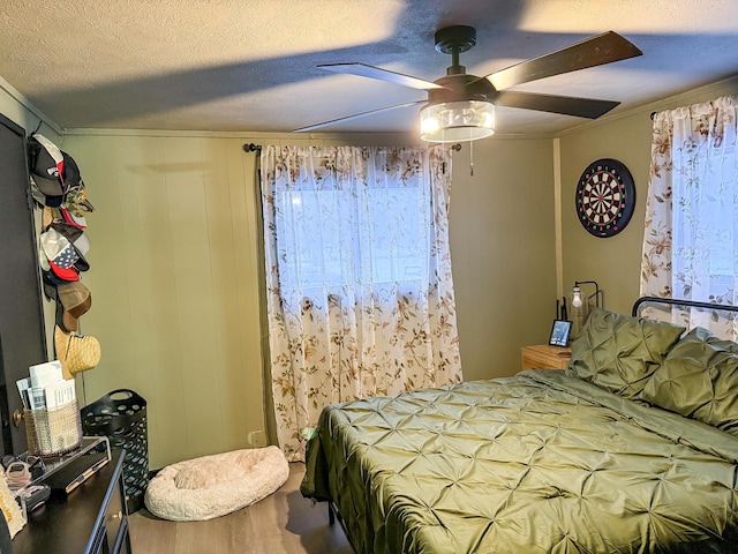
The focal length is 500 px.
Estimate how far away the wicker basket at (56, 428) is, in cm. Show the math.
Opposite edges: (25, 435), (81, 424)
Actual size: about 20.3 cm
Apparent size = sqrt((81 - 25)^2 + (435 - 424)^2) = 57 px
Distance = focal length * actual size / apparent size = 500 * 20.3 / 57 = 178.1 cm
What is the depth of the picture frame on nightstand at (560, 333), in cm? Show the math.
Opposite edges: (562, 320), (557, 346)
Actual size: about 21.4 cm
Apparent size = sqrt((562 - 557)^2 + (346 - 320)^2) = 26 px
Distance = focal length * actual size / apparent size = 500 * 21.4 / 26 = 411.5 cm
